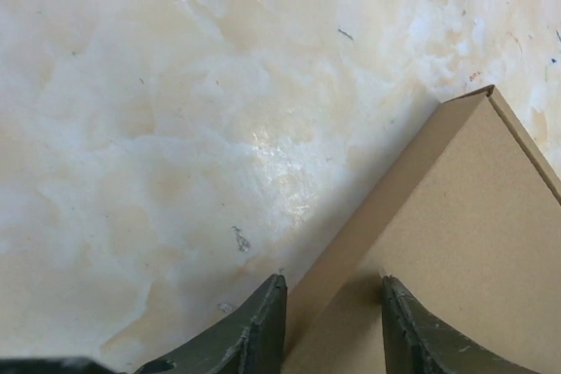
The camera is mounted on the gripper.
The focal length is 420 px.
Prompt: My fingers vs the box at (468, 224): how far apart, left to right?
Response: Right by 2.1 inches.

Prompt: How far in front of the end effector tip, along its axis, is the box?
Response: 1.2 inches.

